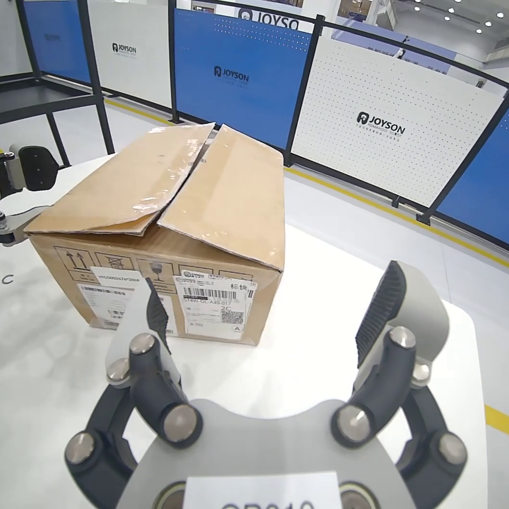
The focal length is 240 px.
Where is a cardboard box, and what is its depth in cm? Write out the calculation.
Location: (176, 211)
Edges: (43, 211), (284, 240)
Size in the image = √((284 - 43)² + (240 - 211)²) = 243 px
Real size ≈ 23.9 cm
Distance from the camera = focal length · real size / size in the image = 240 · 23.9 / 243 = 23.6 cm
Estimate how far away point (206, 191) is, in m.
0.257
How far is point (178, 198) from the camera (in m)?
0.234
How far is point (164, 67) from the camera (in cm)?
235.8
